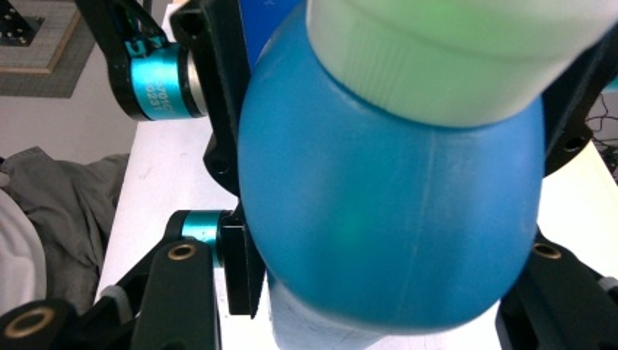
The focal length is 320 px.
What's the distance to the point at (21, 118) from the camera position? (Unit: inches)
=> 51.5 in.
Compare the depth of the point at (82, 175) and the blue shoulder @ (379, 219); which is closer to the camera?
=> Should be the blue shoulder @ (379, 219).
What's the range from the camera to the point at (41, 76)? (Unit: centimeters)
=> Estimated at 141.6 cm.
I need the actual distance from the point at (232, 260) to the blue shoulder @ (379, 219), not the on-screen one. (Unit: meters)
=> About 0.048 m.
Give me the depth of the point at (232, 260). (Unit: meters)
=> I'd estimate 0.084 m.
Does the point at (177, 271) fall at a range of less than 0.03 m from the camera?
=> No
